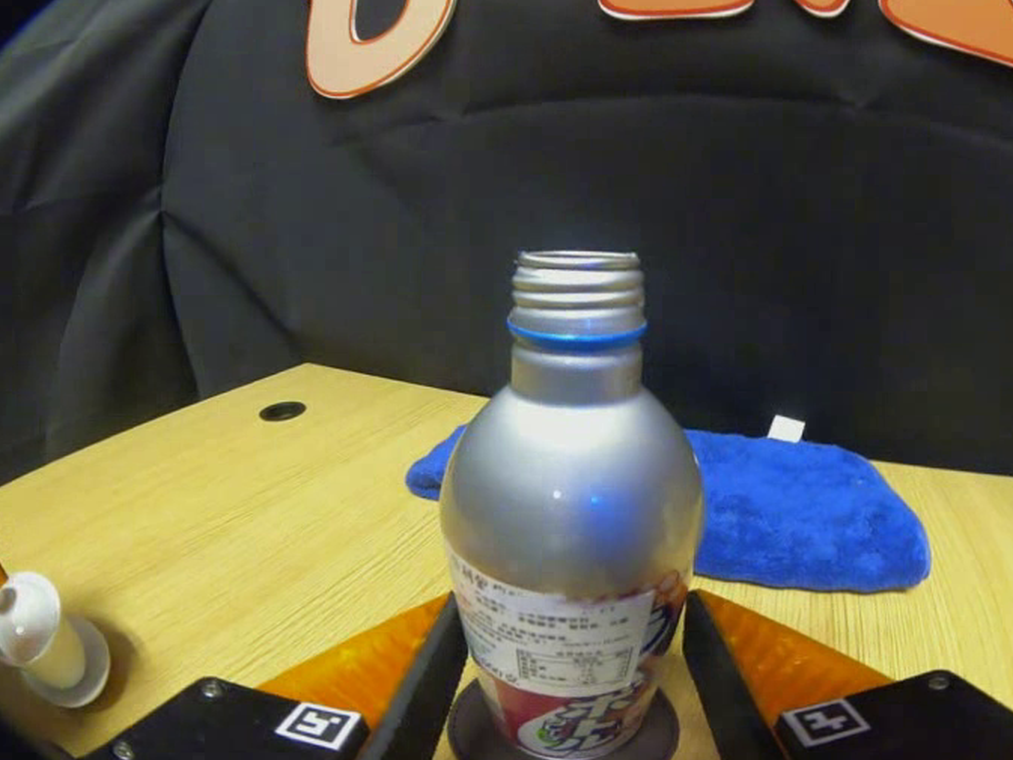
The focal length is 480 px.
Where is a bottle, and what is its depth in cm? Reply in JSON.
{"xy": [569, 494], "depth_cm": 8.1}
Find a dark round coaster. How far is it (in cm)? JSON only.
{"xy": [657, 742], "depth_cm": 13.1}
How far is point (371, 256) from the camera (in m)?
0.451
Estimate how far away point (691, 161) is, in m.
0.289
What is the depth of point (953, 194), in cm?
21.9
